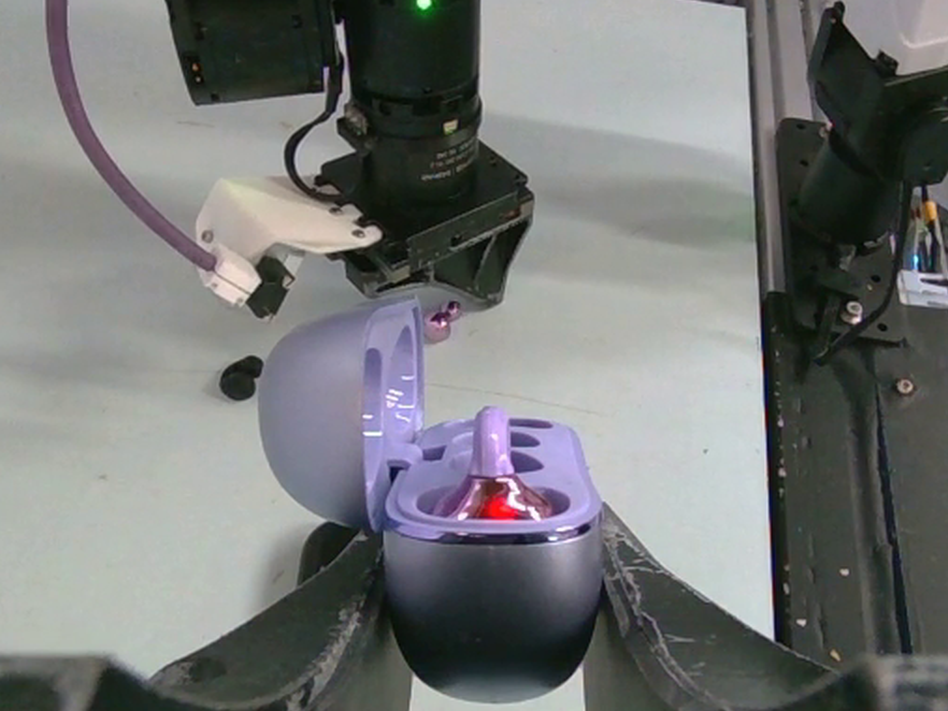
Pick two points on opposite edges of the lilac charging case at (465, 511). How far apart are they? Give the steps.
Actual span ≈ 5.3 cm
Edges: (328, 318), (576, 667)
Span in pixels = √((576 - 328)² + (667 - 318)²) = 428 px
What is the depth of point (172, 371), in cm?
44.3
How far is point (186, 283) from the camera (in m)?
0.476
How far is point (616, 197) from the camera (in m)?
0.548
